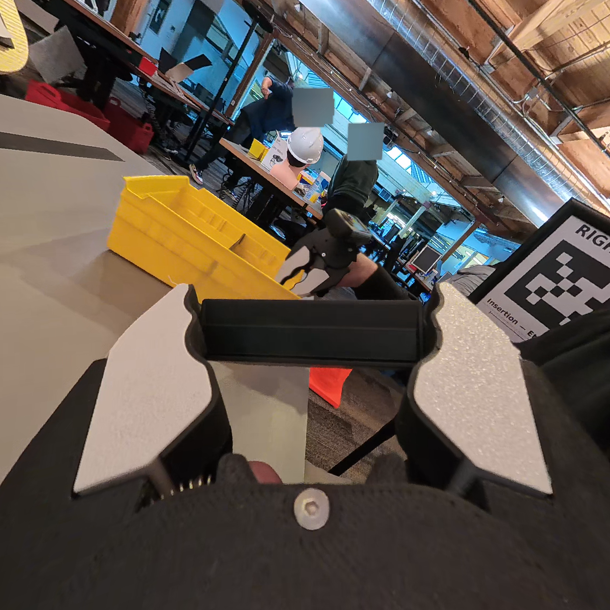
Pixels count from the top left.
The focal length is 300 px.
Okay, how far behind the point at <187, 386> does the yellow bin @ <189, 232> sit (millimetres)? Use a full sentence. Relative to the point at <187, 386>, the yellow bin @ <189, 232> is further back by 314mm.
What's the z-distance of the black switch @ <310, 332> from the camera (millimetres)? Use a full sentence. From the viewpoint of this photo, the black switch @ <310, 332> is 115mm away.
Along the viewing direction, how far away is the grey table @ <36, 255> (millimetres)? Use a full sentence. The grey table @ <36, 255> lies at roughly 335mm from the camera.
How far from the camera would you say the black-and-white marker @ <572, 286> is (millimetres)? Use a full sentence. The black-and-white marker @ <572, 286> is at a depth of 581mm.
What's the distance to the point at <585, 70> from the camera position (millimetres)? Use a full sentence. The camera is separated from the point at <585, 70> by 2926mm.
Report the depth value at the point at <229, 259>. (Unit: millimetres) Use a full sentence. The camera sees the point at <229, 259> at a depth of 396mm.
